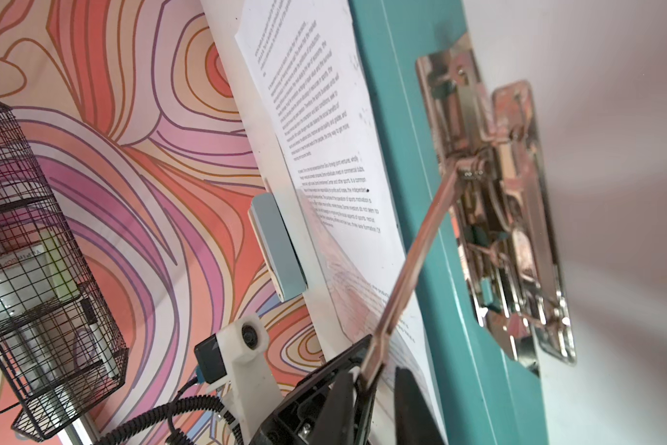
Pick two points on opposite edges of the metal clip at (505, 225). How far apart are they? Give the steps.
Real size ≈ 9.5 cm
Opposite edges: (464, 35), (538, 375)
Size in pixels = √((538 − 464)² + (375 − 35)²) = 348 px
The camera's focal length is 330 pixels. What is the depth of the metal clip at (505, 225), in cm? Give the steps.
Distance = focal length × real size / size in pixels = 330 × 9.5 / 348 = 9.0 cm
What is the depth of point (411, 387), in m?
0.083
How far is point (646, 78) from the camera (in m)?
0.054
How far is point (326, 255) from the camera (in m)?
0.312
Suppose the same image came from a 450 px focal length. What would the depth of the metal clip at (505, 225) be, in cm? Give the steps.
Distance = focal length × real size / size in pixels = 450 × 9.5 / 348 = 12.3 cm
